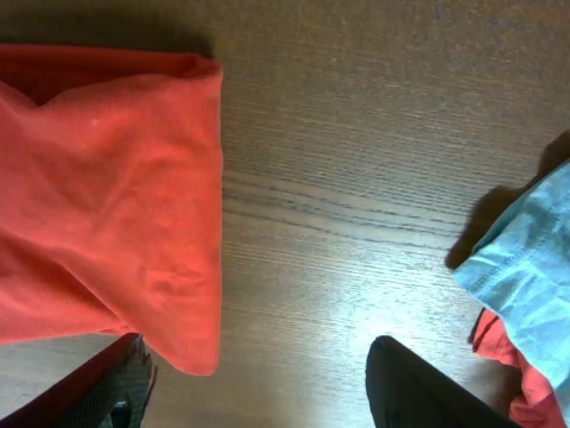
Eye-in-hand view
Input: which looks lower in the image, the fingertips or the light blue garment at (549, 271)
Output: The fingertips.
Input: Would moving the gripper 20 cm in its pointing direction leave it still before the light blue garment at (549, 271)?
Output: No.
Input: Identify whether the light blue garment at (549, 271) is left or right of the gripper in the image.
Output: Right.
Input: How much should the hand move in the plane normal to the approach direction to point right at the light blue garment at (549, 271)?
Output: Right: 16.6 cm and down: 5.0 cm.
